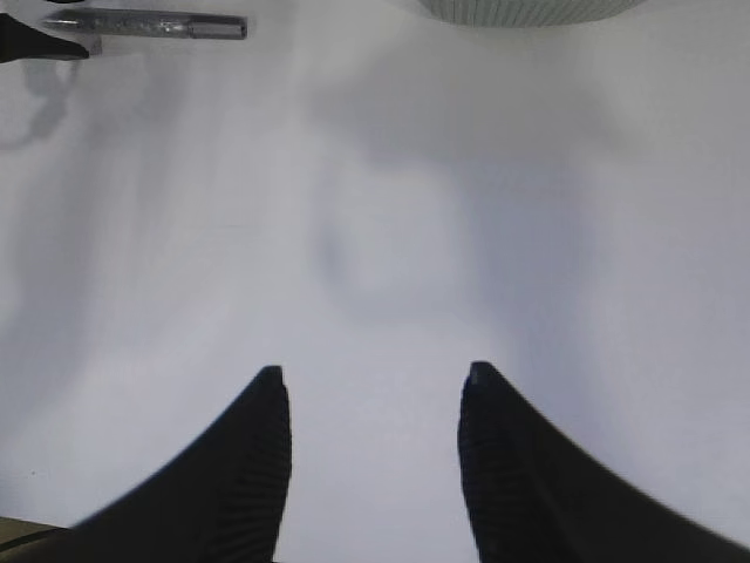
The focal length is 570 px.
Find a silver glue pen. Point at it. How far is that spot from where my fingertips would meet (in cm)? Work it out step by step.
Where the fingertips would meet: pixel (371, 379), depth ≈ 12.1 cm
Silver glue pen: pixel (76, 20), depth ≈ 36.0 cm
Ahead = object depth - fingertip depth = 36.0 - 12.1 = 23.9 cm
Right of the fingertips ≈ -18.5 cm
Down from the fingertips ≈ -17.3 cm
Distance = √(ahead² + right² + down²) = √(23.9² + (-18.5)² + (-17.3)²) = 34.8 cm
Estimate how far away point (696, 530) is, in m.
0.065
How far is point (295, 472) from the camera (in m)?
0.366
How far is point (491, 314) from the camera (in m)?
0.349
